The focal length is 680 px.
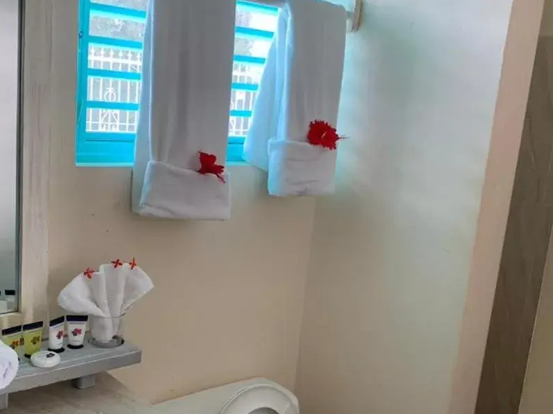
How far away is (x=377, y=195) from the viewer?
6.26 feet

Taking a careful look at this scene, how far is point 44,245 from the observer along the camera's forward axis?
1.45 meters

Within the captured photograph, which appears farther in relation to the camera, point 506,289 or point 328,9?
point 506,289

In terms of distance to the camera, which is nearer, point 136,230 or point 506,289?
point 136,230

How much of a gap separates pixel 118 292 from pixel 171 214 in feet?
0.72

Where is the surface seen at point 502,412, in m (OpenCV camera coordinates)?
(0.84, 0.76, 2.52)

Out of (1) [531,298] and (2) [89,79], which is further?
(1) [531,298]

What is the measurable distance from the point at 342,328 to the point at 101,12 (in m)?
1.09

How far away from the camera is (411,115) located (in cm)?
182

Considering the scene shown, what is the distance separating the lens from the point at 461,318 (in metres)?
1.72

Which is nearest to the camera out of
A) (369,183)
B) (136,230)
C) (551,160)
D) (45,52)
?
(45,52)

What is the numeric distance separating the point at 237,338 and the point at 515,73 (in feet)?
3.34

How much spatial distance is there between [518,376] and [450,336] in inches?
36.3

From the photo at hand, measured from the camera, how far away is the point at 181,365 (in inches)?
71.6

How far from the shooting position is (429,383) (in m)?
1.78

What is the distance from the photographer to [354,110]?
6.46 feet

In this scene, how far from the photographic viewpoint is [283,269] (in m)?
2.02

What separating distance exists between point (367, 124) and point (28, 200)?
96cm

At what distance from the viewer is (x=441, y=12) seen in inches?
68.2

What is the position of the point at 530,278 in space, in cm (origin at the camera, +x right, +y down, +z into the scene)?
(91, 26, 246)

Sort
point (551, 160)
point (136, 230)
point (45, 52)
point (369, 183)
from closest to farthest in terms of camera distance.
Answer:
point (45, 52) < point (136, 230) < point (369, 183) < point (551, 160)

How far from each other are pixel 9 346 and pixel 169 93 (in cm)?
63

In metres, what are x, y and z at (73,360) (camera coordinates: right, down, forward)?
(-0.41, 0.31, 1.36)
